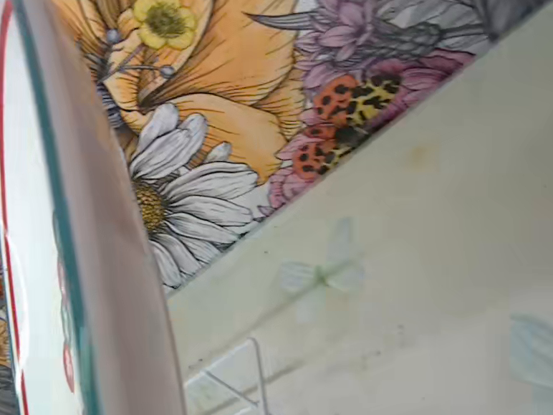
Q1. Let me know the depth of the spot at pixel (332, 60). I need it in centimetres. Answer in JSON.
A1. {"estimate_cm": 51.3}

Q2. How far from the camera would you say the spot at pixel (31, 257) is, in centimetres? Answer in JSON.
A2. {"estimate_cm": 16.7}

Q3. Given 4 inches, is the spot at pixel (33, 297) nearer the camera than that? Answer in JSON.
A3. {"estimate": false}

